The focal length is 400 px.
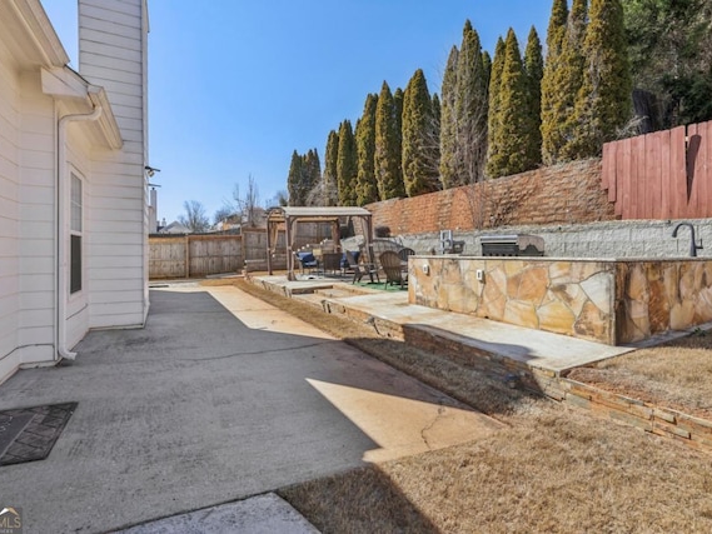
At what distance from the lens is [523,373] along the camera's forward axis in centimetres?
327

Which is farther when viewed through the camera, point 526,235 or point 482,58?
point 482,58

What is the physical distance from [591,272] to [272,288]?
7.85 metres

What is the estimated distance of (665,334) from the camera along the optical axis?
4.25m

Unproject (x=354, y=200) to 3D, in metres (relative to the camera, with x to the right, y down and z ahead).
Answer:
(-0.08, -3.54, 21.12)

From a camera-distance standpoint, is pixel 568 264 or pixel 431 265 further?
pixel 431 265

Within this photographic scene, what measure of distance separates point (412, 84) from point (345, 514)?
16522 millimetres

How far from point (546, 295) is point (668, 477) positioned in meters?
2.47

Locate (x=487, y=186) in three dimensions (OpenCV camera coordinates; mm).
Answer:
(3532, -2160, 10789)

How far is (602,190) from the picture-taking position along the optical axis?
8.11 m

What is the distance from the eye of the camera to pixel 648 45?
1241cm

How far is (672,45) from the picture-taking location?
1222 cm

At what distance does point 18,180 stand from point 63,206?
1.38ft

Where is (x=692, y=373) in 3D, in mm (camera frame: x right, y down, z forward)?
(2542, 804, 3080)

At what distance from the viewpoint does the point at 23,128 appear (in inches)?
147

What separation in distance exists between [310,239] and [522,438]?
696 inches

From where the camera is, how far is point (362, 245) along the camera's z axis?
530 inches

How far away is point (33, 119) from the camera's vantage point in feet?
12.4

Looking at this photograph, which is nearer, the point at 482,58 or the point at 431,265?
the point at 431,265

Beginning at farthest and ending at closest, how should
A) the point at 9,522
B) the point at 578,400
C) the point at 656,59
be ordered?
1. the point at 656,59
2. the point at 578,400
3. the point at 9,522

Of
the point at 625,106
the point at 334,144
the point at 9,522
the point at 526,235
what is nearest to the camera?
the point at 9,522

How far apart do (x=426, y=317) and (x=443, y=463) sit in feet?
10.3

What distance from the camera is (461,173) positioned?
13.0m
